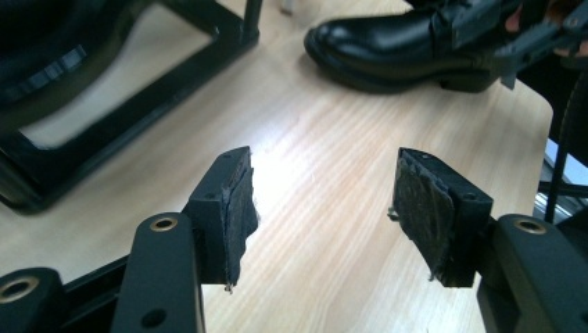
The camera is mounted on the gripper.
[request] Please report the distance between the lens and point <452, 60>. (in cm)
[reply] Looks like 33.7 cm.
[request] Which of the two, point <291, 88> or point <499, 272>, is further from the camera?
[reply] Point <291, 88> is deeper.
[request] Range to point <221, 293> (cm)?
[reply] Approximately 20.5 cm.
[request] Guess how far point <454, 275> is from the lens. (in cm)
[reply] 7.8 cm, roughly.
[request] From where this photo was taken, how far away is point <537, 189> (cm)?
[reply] Looks like 35.5 cm.
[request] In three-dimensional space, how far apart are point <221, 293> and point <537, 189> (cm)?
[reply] I get 37.5 cm.
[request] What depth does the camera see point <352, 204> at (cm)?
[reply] I'd say 26.9 cm.
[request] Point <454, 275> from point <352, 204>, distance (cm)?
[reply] It's about 19.1 cm.
